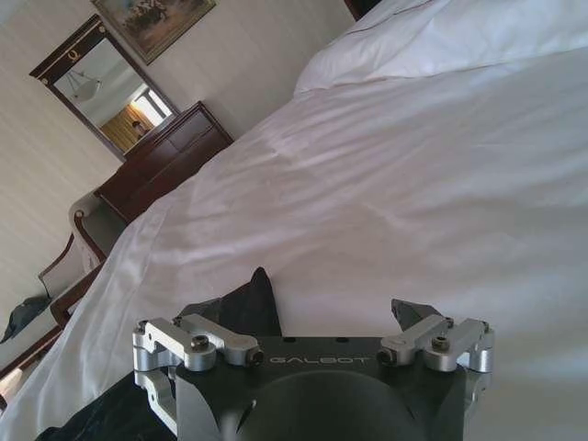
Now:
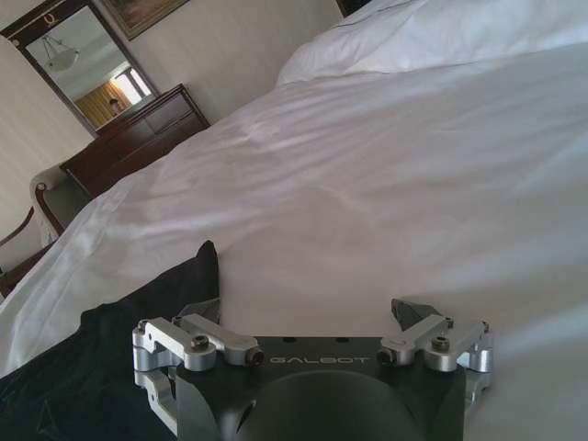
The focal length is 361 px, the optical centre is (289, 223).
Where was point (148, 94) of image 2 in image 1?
[169, 114]
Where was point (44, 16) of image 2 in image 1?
[68, 53]
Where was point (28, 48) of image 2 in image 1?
[55, 84]
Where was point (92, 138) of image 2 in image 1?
[120, 162]
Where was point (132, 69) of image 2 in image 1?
[151, 91]
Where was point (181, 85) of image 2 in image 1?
[199, 103]
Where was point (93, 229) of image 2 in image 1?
[137, 255]
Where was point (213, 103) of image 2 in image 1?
[232, 115]
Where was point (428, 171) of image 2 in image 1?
[473, 186]
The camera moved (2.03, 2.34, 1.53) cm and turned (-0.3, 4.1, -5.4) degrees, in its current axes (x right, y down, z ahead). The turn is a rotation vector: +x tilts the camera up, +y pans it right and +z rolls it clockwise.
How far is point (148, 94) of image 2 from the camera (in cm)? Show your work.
Same point in image 1: (169, 114)
Lens distortion: small
Corrected for the turn = (169, 114) rotated by (0.3, -4.1, 5.4) degrees = (151, 97)
Disparity in x = 151 - 148 = 3 px, too small to triangulate
Depth: about 314.7 cm
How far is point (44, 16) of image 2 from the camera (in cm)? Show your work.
Same point in image 1: (68, 53)
Lens distortion: small
Corrected for the turn = (68, 53) rotated by (0.3, -4.1, 5.4) degrees = (49, 20)
Disparity in x = 49 - 44 = 5 px, too small to triangulate
Depth: about 279.0 cm
